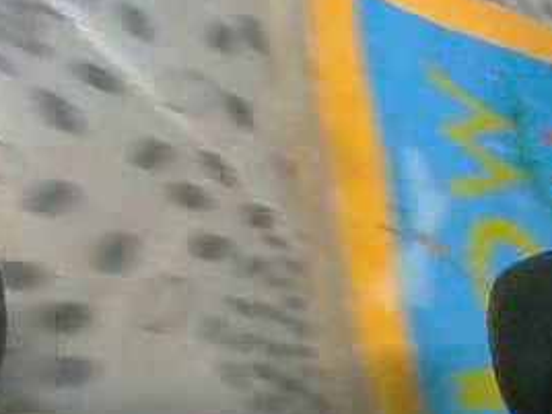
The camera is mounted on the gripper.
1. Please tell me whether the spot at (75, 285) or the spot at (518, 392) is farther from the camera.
spot at (75, 285)
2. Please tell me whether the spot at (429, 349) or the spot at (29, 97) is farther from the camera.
spot at (429, 349)
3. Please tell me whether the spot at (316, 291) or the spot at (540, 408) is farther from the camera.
spot at (316, 291)
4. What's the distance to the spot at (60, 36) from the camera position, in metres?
0.138
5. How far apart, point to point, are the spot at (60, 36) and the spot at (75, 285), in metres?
0.044
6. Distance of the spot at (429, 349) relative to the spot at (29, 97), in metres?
0.084
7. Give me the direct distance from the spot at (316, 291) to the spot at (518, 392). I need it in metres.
0.056
